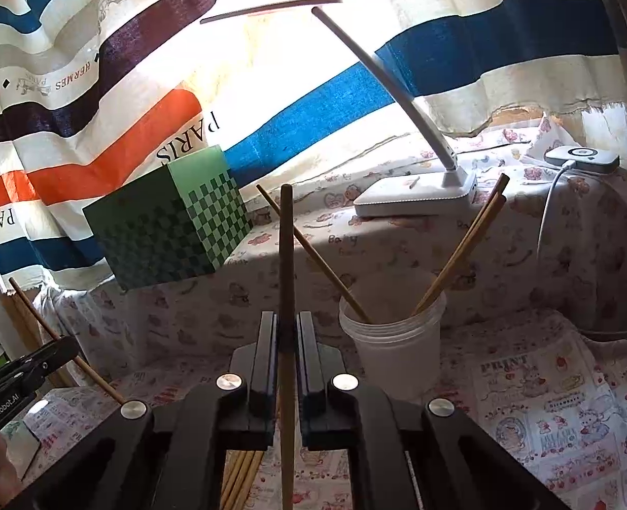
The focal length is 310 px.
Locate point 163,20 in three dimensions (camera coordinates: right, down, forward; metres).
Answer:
(-0.202, -0.326, 0.304)

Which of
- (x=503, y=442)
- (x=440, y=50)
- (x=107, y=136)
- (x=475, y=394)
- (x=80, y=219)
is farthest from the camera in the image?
(x=80, y=219)

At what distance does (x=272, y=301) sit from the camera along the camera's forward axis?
0.369 metres

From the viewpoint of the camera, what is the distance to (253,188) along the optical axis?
17.30 inches

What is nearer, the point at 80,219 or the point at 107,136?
the point at 107,136

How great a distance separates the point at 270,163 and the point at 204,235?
154 millimetres

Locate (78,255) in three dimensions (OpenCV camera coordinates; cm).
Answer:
(-41.9, 0.7, 44.5)

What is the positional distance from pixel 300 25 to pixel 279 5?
44mm

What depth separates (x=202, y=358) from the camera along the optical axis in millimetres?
434

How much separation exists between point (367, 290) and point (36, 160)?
533 millimetres

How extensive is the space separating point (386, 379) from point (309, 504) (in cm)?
13.4

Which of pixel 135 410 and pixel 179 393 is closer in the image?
pixel 135 410

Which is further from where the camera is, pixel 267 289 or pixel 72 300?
pixel 72 300

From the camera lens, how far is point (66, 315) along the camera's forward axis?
0.477 m

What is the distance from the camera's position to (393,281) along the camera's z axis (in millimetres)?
313

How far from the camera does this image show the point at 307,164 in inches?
16.00

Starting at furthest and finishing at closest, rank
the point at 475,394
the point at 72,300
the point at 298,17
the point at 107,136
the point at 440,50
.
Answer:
1. the point at 72,300
2. the point at 107,136
3. the point at 298,17
4. the point at 475,394
5. the point at 440,50

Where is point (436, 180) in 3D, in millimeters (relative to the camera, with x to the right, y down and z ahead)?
(130, -76, 302)

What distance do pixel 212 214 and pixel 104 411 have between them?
356mm

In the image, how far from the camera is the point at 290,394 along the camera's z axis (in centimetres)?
11.5

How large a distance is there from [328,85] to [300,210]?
6.86 inches

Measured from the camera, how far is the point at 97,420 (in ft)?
1.114

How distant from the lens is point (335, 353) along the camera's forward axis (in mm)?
98
